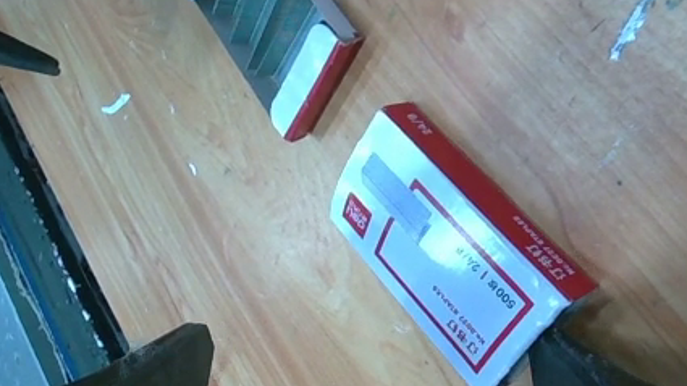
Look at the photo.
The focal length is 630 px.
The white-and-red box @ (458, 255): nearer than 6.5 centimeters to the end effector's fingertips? Yes.
